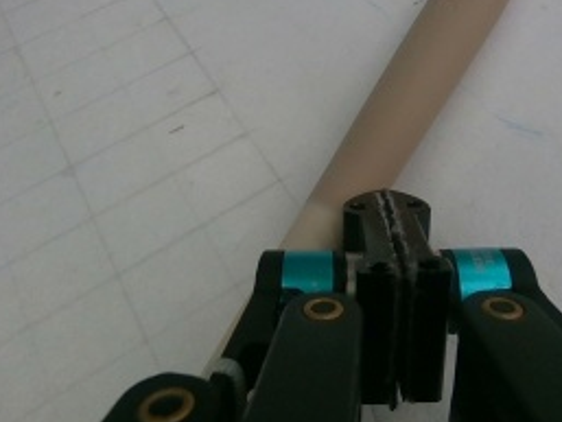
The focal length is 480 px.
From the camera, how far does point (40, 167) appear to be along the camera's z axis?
0.469ft

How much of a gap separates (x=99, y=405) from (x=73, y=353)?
14 mm

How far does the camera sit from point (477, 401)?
0.064 metres

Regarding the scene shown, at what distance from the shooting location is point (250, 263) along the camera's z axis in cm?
11.9

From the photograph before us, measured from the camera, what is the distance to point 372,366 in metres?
0.077

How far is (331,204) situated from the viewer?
10.1cm

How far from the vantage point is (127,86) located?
153 millimetres

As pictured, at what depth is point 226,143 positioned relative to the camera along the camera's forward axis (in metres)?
0.137

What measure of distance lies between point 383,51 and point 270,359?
11.2 centimetres

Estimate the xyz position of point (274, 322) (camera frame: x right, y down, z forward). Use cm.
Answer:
(-0.1, 1.8, 7.7)

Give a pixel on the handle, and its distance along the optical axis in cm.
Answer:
(416, 86), 10.9 cm

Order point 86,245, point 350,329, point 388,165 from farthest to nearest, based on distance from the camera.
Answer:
point 86,245 → point 388,165 → point 350,329

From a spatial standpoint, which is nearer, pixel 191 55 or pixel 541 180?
pixel 541 180

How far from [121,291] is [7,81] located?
8.7 centimetres

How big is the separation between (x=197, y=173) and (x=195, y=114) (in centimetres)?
2.1

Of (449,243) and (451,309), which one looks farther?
(449,243)

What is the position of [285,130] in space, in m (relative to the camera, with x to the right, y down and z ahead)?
(0.002, -0.023, 0.136)

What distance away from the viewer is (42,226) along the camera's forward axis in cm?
13.3
